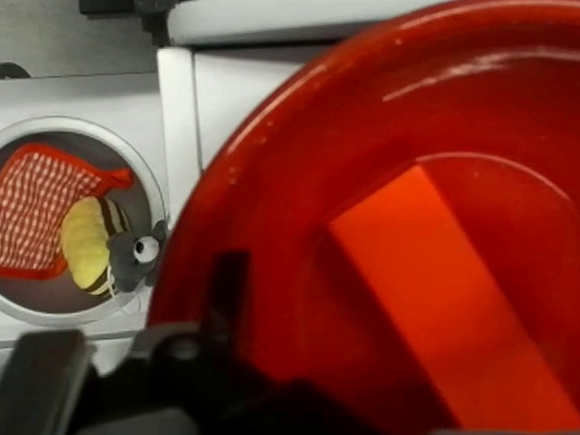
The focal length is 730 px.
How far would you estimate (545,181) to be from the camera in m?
0.191

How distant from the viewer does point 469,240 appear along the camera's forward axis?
18.6 centimetres

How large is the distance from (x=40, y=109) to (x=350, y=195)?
43.7cm

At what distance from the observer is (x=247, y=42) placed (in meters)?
0.192

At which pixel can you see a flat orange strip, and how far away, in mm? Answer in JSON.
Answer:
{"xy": [423, 278], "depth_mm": 185}

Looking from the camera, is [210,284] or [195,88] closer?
[210,284]

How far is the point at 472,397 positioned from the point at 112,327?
0.442 m

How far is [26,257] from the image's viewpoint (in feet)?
1.925

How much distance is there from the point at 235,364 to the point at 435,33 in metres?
0.079

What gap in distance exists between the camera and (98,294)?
0.580 metres

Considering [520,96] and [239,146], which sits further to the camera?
[520,96]

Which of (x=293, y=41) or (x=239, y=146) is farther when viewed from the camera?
(x=293, y=41)

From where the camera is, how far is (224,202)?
5.96 inches

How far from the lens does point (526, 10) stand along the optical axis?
14.4cm

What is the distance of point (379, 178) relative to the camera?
0.601 ft

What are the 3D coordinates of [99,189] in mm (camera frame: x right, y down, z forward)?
(-156, -23, 607)

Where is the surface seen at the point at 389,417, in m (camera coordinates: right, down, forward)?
(0.027, 0.054, 0.198)

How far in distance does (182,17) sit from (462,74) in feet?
0.231
